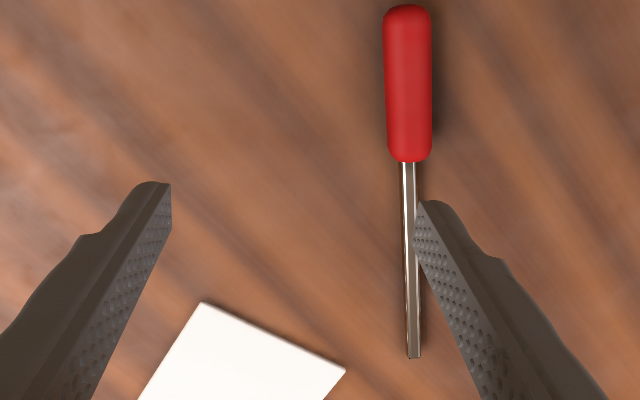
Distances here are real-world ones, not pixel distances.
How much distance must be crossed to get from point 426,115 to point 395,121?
0.014m

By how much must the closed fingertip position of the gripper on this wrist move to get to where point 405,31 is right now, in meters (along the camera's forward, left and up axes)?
(0.045, -0.044, 0.076)

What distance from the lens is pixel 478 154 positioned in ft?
0.850

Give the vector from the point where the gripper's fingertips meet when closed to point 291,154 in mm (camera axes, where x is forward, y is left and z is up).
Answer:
(86, 6, 28)

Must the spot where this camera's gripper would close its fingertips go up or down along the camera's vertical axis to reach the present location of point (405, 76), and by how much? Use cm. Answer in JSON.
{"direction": "up", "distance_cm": 5.9}

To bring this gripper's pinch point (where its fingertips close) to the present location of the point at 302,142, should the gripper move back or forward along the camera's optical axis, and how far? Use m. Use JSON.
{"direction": "forward", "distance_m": 0.084}

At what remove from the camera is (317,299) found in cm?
29.1

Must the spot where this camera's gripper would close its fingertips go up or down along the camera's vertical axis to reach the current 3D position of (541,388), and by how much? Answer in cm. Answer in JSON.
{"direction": "down", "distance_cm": 2.9}

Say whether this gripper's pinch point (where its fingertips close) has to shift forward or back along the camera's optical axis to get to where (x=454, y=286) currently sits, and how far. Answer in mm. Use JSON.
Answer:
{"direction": "back", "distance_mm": 38}

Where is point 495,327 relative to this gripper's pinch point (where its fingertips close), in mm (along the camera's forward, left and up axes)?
(-62, -45, -22)

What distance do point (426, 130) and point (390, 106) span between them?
2.0cm

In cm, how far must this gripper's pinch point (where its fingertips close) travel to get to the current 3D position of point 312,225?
10.4

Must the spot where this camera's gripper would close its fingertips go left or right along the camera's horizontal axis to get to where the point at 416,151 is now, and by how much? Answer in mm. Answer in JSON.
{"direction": "right", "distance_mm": 53}

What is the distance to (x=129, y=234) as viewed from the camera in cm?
12.8

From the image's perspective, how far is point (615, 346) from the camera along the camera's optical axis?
12.41 inches

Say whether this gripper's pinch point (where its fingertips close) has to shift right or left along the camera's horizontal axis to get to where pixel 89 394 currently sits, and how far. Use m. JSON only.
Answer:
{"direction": "left", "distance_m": 0.036}

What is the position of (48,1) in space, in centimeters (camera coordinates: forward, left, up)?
(22.1, 12.0, 8.7)

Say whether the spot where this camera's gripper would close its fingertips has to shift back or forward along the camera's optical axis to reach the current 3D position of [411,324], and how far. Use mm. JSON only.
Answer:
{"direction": "forward", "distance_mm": 122}

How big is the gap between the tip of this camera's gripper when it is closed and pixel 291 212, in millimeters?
100

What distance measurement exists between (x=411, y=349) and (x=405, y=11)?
190 millimetres
